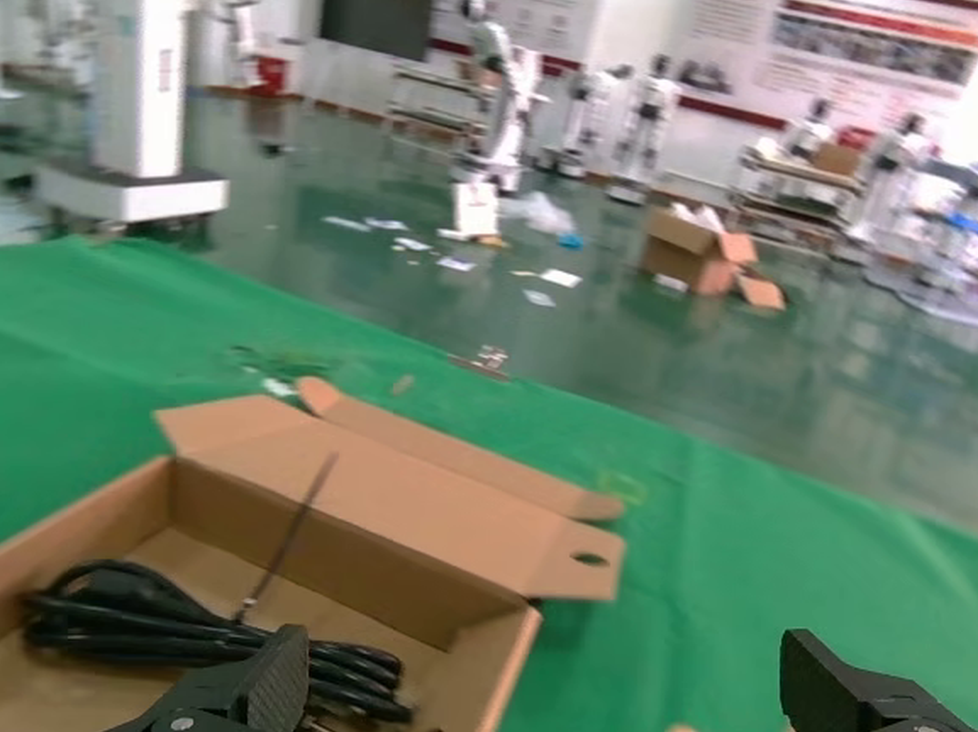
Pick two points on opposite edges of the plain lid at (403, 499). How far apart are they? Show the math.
Physical span ≈ 31.6 cm
Edge pixels: (175, 409), (616, 584)
Apparent span = √((616 − 175)² + (584 − 409)²) = 474 px
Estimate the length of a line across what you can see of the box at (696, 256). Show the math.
Physical span ≈ 56.0 cm
Edge pixels: (645, 239), (735, 269)
Apparent span = √((735 − 645)² + (269 − 239)²) = 95 px
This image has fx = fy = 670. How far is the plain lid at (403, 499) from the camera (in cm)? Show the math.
Depth = focal length × physical span / apparent span = 670 × 31.6 / 474 = 44.7 cm
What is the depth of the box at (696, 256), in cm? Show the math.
Depth = focal length × physical span / apparent span = 670 × 56.0 / 95 = 394.9 cm
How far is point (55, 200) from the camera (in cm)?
265.0
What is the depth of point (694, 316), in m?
3.683
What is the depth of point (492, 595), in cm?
36.2
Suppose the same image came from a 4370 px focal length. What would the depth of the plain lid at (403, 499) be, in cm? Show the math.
Depth = focal length × physical span / apparent span = 4370 × 31.6 / 474 = 291.3 cm
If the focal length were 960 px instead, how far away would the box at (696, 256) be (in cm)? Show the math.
Depth = focal length × physical span / apparent span = 960 × 56.0 / 95 = 565.9 cm
